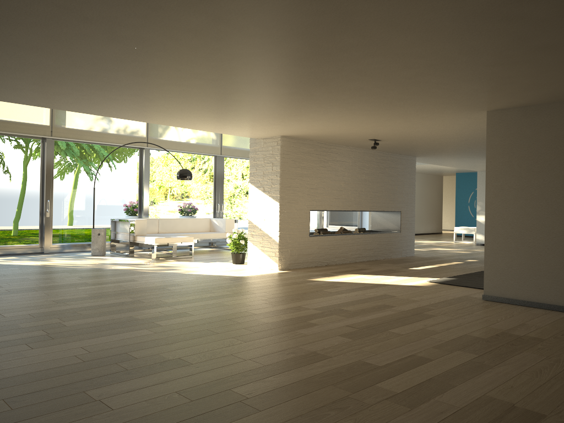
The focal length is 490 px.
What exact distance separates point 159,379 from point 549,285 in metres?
3.75

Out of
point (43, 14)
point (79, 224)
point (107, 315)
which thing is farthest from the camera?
point (79, 224)

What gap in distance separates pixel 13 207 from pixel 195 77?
20.1ft

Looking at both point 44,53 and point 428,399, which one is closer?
point 428,399

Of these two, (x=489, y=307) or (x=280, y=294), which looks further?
(x=280, y=294)

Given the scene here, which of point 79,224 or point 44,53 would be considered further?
point 79,224

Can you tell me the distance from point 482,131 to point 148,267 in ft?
16.4

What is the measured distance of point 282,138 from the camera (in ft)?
23.2

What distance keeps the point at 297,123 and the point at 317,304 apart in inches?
94.5

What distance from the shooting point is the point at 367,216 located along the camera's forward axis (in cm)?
1530

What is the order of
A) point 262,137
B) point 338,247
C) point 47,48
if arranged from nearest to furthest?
point 47,48, point 262,137, point 338,247

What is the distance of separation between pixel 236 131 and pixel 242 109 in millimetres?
1579

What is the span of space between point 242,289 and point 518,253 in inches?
112

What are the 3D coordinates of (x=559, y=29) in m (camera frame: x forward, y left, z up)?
(2.75, -1.56, 0.99)

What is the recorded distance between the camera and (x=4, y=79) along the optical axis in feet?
13.5

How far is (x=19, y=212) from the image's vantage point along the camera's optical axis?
8.56m

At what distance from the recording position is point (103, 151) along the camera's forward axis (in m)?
9.52

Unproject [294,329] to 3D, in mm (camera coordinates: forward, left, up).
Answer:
(3684, -93, -939)

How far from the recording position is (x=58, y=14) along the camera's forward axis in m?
2.66

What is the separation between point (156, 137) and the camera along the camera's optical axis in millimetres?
10137

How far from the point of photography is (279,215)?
23.1ft

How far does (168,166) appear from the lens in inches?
410

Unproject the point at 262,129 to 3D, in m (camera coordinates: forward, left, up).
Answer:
(6.55, 0.26, 1.01)
